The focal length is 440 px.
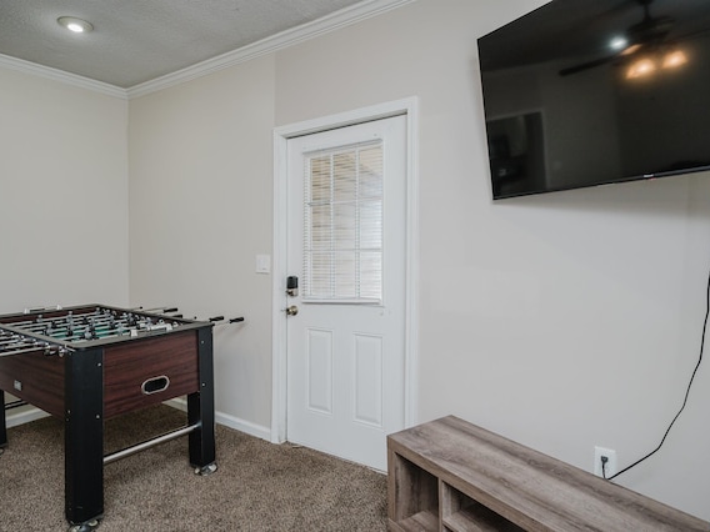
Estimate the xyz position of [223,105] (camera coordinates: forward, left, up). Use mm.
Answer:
(3041, 913, 1110)

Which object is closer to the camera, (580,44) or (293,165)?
(580,44)

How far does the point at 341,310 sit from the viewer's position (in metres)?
2.59

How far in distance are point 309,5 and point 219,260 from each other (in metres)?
1.69

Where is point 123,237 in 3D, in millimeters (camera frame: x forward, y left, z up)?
(3654, 1940, 235)

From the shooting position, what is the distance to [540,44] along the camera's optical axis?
1691 mm

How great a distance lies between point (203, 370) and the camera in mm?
2356

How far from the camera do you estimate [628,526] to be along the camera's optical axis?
50.7 inches

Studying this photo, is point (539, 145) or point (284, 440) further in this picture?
point (284, 440)

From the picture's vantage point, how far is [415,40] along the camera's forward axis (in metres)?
2.24

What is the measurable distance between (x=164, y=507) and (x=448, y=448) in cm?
136

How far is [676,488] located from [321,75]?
254cm

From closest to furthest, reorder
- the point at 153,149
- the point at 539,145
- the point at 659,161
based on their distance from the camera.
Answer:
the point at 659,161
the point at 539,145
the point at 153,149

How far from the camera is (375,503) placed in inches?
83.2

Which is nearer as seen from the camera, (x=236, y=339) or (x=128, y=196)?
(x=236, y=339)

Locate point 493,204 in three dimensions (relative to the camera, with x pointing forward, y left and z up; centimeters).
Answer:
(203, -63, 28)

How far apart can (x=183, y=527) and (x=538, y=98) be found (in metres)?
2.32

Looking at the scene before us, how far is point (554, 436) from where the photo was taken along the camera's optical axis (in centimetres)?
190

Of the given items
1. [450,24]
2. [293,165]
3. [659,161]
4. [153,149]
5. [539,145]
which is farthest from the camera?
[153,149]

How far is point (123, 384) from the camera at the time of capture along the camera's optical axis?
2.03 m

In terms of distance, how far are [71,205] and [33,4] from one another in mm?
1460

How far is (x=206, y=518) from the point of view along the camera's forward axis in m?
1.97

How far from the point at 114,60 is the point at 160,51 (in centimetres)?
41
